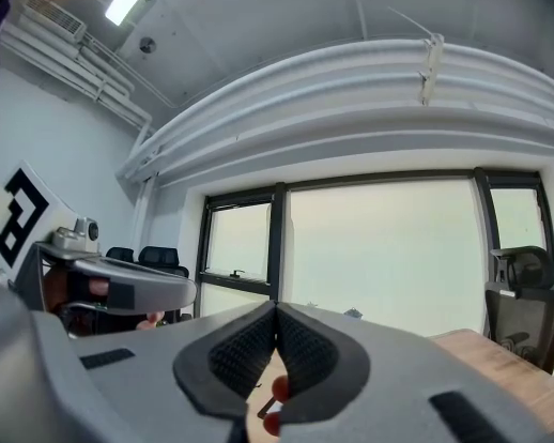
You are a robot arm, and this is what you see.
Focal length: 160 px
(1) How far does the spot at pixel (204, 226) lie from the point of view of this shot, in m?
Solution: Approximately 1.664 metres.
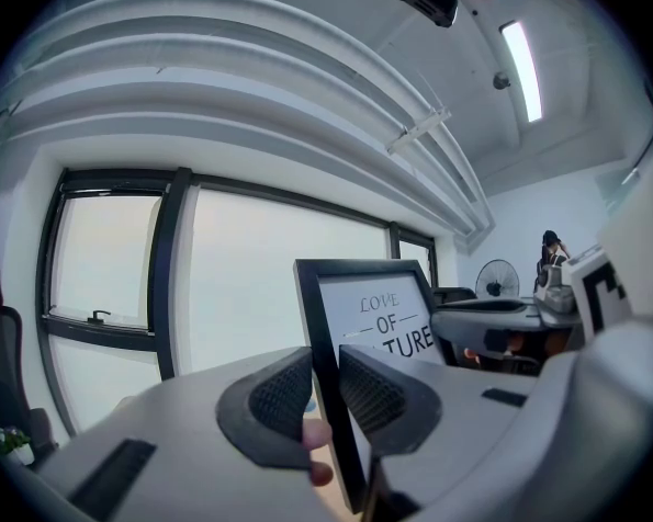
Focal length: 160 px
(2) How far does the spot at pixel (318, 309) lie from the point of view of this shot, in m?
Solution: Approximately 0.115 metres.
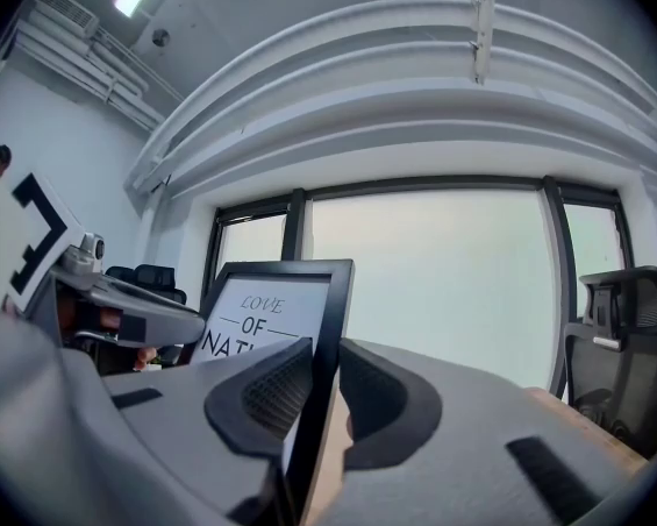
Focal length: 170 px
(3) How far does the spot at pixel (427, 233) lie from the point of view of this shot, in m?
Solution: Approximately 0.880 metres.
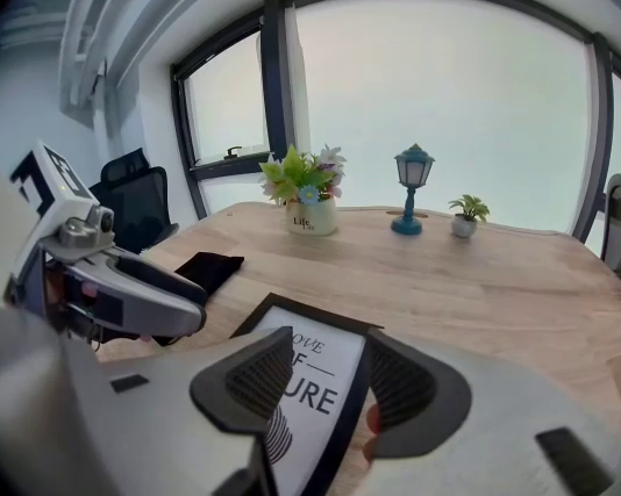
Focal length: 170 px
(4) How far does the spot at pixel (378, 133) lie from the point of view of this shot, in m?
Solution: Approximately 0.642 metres.
